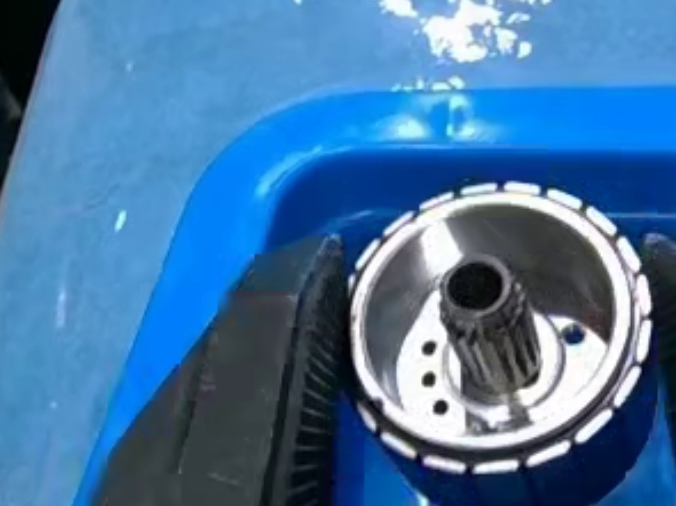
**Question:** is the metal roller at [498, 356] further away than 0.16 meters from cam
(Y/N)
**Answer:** N

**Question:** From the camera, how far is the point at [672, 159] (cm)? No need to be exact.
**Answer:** About 12 centimeters from the camera.

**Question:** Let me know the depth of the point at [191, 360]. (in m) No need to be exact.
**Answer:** Looks like 0.08 meters.

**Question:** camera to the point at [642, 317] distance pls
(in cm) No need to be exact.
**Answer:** That's 9 centimeters.

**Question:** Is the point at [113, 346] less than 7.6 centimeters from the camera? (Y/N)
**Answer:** N

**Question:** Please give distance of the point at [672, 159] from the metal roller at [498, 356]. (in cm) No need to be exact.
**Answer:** About 5 centimeters.

